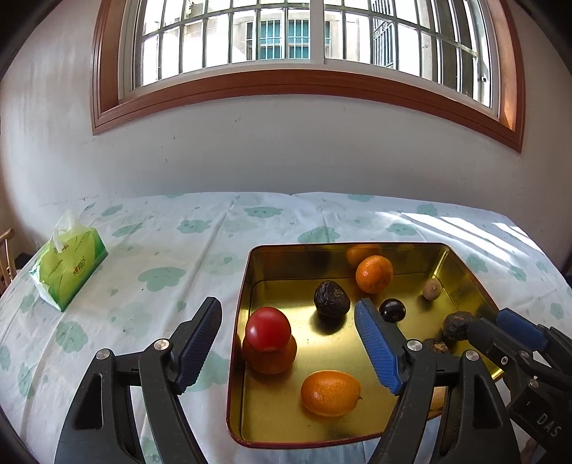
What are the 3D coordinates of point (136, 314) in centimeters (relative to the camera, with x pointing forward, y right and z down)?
(19.0, -16.6, 8.0)

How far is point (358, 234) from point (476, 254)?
22.7 centimetres

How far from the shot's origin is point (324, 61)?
45.7cm

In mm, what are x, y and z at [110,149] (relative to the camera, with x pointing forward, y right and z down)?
(519, -605, -317)

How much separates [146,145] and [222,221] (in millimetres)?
445

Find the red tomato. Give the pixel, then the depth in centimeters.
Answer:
(268, 328), 13.0 centimeters

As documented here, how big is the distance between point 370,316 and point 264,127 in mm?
523

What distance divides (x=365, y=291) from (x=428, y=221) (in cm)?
26.7

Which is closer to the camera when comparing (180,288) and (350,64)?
(180,288)

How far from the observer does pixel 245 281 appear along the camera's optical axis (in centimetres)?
18.1

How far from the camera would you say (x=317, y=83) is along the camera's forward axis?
0.418 m

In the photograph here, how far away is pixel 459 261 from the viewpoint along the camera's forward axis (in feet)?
0.637

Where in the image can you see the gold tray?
(247, 286)

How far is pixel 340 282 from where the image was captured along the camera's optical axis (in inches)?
9.39

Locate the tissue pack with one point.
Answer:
(70, 264)

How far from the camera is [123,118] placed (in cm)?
45.8

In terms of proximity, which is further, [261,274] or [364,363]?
[261,274]

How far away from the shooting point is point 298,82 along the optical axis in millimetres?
421

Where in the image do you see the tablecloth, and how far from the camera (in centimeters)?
[150,286], 22.8 centimeters

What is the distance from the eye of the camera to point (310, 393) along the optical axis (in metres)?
0.117

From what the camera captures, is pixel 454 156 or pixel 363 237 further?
pixel 454 156
